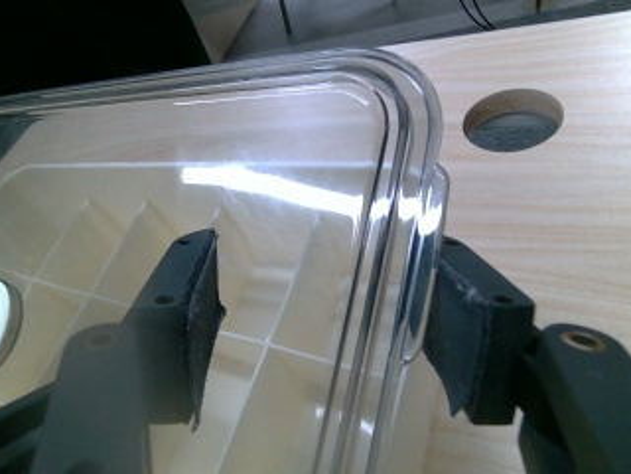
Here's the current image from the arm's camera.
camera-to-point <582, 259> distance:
19.4cm.
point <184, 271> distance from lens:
7.8cm.
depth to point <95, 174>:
22.5cm.
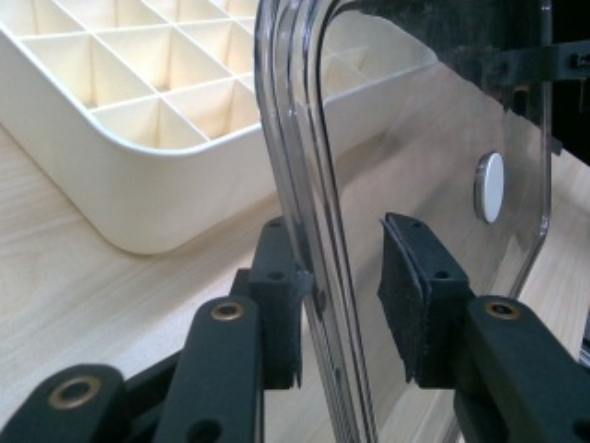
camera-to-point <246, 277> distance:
8.8cm.
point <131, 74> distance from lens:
22.3cm.
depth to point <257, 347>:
6.3cm.
